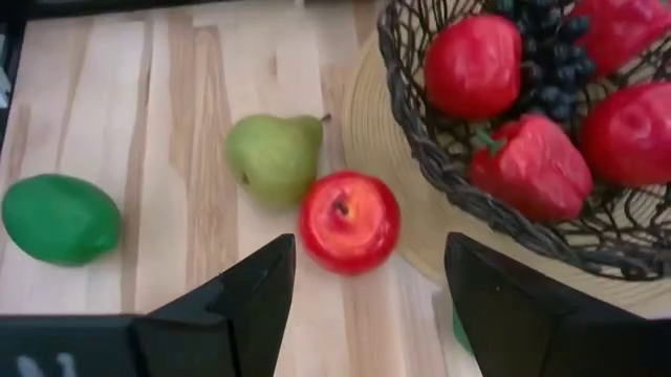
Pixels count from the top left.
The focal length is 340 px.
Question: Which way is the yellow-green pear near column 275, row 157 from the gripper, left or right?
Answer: left

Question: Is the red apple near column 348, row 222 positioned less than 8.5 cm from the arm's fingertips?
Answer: no

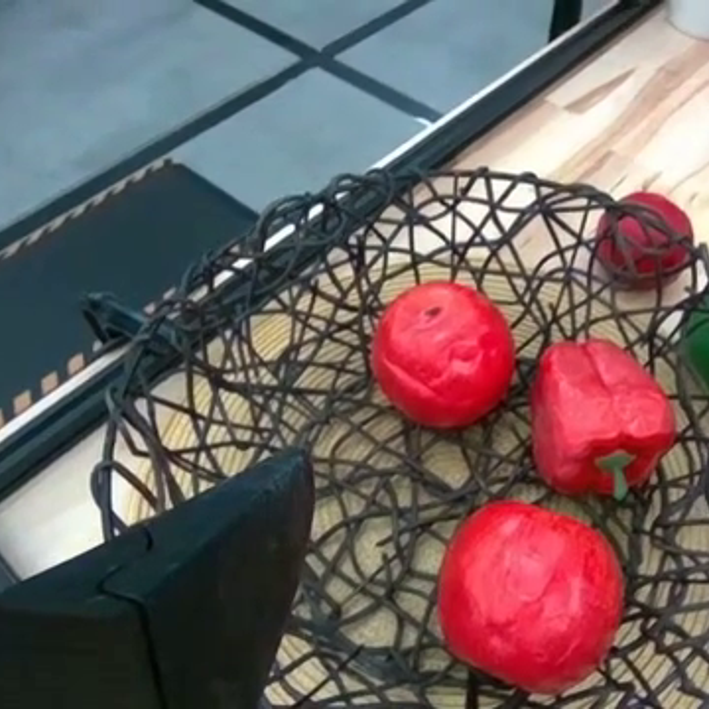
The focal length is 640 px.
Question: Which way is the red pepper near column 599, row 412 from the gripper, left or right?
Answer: right

